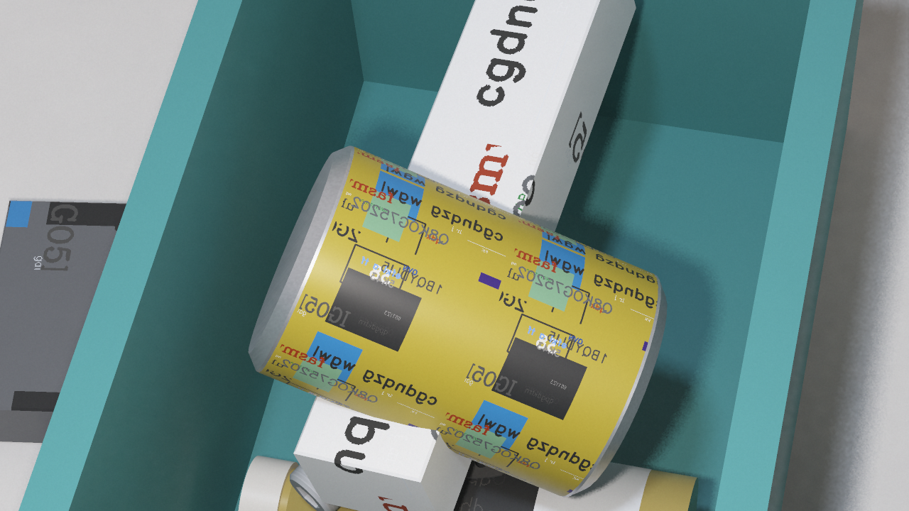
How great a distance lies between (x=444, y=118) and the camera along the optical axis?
77.1 cm

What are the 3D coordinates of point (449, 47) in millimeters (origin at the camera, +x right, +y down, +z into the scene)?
(-2, -78, 902)

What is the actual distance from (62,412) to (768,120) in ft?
1.092

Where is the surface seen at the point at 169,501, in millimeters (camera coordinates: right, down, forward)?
(-90, 77, 753)

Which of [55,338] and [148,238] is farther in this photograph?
[55,338]

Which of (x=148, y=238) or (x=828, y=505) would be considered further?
(x=828, y=505)

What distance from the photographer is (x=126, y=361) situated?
0.685m

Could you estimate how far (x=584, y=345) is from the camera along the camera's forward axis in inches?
27.55

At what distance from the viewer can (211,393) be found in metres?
0.783

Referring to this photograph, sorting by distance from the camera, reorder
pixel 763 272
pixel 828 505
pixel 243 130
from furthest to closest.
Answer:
pixel 828 505
pixel 243 130
pixel 763 272

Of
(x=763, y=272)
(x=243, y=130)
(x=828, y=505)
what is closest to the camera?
(x=763, y=272)

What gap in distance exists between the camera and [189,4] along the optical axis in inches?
37.90

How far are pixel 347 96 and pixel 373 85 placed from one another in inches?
0.97

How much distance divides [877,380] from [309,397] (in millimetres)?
203

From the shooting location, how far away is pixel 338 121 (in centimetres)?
90.1

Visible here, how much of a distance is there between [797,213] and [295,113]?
214 mm

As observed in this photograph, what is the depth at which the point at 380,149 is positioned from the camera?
3.004ft

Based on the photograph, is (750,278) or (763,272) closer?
(763,272)

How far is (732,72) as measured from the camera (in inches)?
34.47

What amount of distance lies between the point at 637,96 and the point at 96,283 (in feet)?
0.700

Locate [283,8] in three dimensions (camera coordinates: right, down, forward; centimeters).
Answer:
(-5.7, -8.2, 79.6)

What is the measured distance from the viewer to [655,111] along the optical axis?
90.7cm

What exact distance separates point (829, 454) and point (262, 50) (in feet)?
0.802
